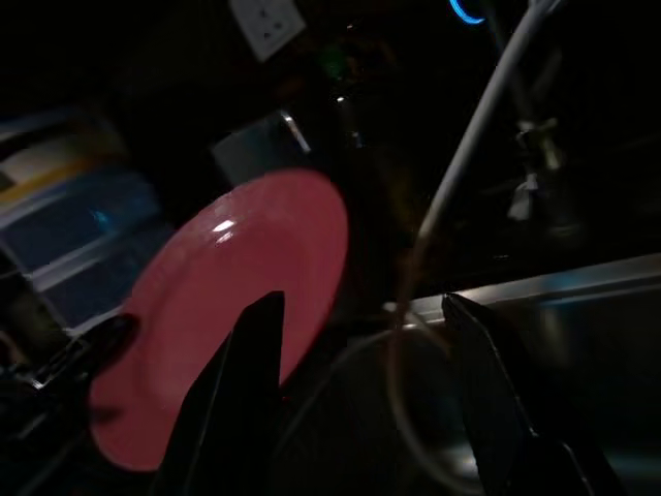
<question>How far is the point at 268,62 from where the picture was taken? Answer in inches. Number only.</question>
<answer>21.3</answer>
<question>does the point at 260,150 sit further than 20 inches away from the lens</question>
<answer>nope</answer>
<question>From where this photo was taken, how far away is the point at 278,161? Answer in inches. Number only.</question>
<answer>16.4</answer>
<question>Check: the point at 402,186 nearer than 30 inches to camera?</question>
<answer>yep</answer>
